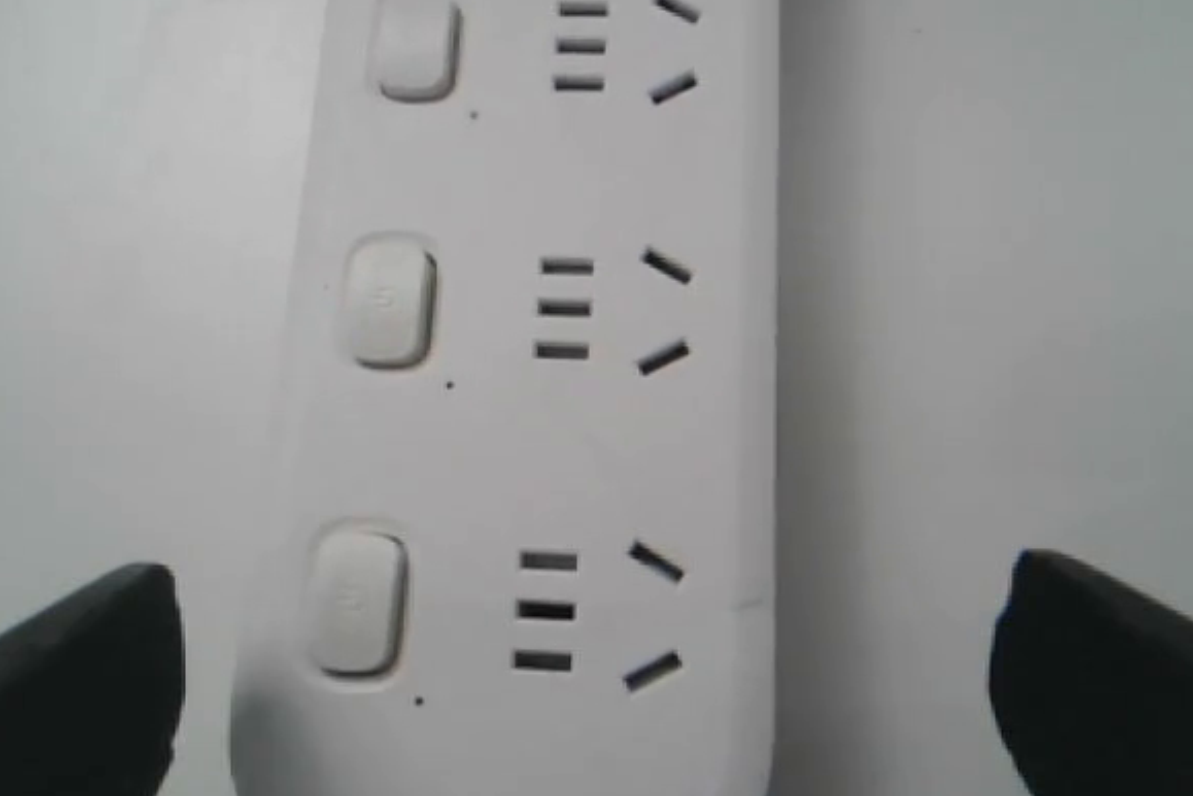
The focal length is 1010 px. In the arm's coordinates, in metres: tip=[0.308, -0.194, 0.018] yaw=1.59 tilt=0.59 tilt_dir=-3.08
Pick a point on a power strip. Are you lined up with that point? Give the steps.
Power strip: pixel (542, 427)
Where the gripper would land: (593, 670)
Gap right in the image ≈ -0.006 m
Gap up in the image ≈ 0.028 m
Image right, in the arm's axes = (cos(yaw), sin(yaw)) = (cos(1.59), sin(1.59)) = (-0.019, 1.000)
Image up, in the arm's axes = (-sin(yaw), cos(yaw)) = (-1.000, -0.019)
Move = gap right * image right + gap up * image up = -0.006 * (-0.019, 1.000) + 0.028 * (-1.000, -0.019) = (-0.028, -0.007) m
Goal = tip + move = (0.308, -0.194) + (-0.028, -0.007) = (0.280, -0.201) m
Length of the move = sqrt((-0.028)^2 + (-0.007)^2) = 0.029 m
Lined up (within 0.02 m)? 0.029 >= 0.02, so no
